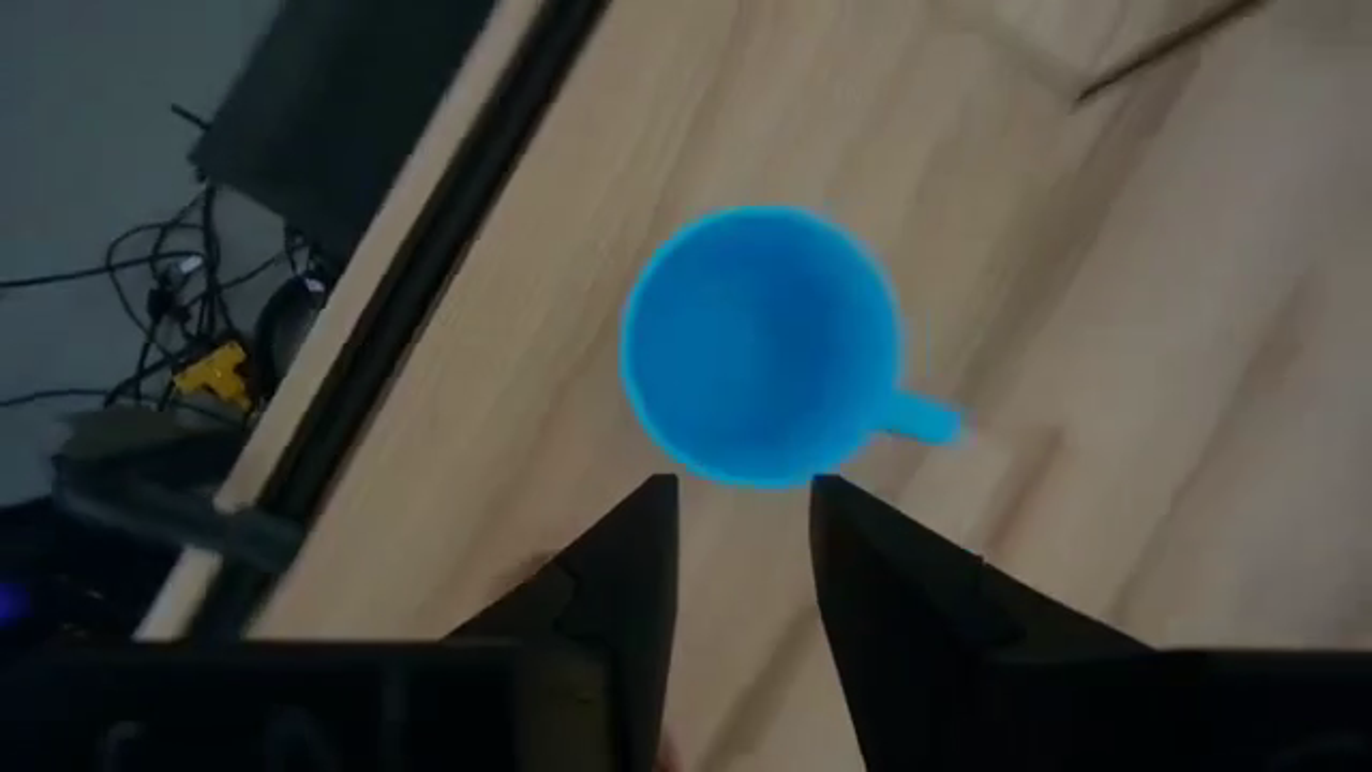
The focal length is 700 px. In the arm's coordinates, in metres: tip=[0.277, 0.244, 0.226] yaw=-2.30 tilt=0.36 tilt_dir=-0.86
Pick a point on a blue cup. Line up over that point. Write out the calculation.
Blue cup: at (783, 271)
Going straight down, the gripper lands at: (710, 460)
Offset right in the picture ≈ 0.028 m
Offset up in the picture ≈ 0.062 m
Picture right, in the arm's axes = (cos(yaw), sin(yaw)) = (cos(-2.30), sin(-2.30)) = (-0.666, -0.746)
Picture up, in the arm's axes = (-sin(yaw), cos(yaw)) = (0.746, -0.666)
Move = offset right × picture right + offset up × picture up = 0.028 × (-0.666, -0.746) + 0.062 × (0.746, -0.666) = (0.028, -0.062) m
New position = tip + move = (0.277, 0.244) + (0.028, -0.062) = (0.305, 0.182) m
Length of the move = √(0.028² + (-0.062)²) = 0.068 m
Lined up to begin with (within 0.02 m)? 0.068 ≥ 0.02, so no
